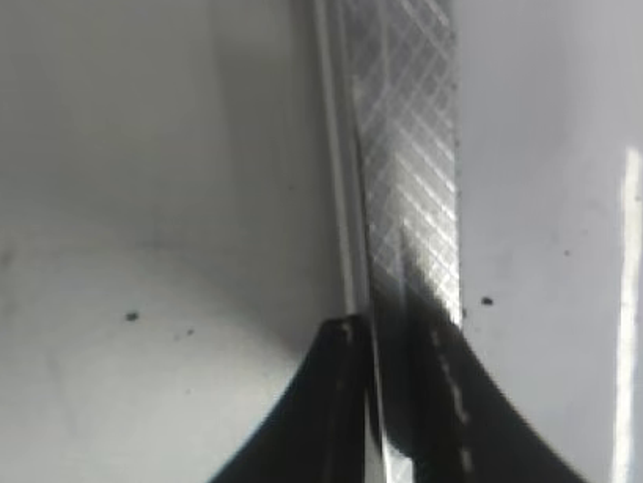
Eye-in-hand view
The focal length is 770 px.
Input: From the camera, how far is the spot at (238, 457)?
Output: ~8.4 centimeters
Input: Need depth of the spot at (272, 71) from the camera.
Output: ~10.4 centimeters
Input: Please report the distance between the lens and the spot at (280, 87).
Output: ~10.5 centimeters
Input: How far off is the spot at (216, 239) from whoever took this picture?
Output: ~11.3 centimeters
Input: Can you tell how far the spot at (382, 239) is from the camera?
Output: ~10.8 centimeters
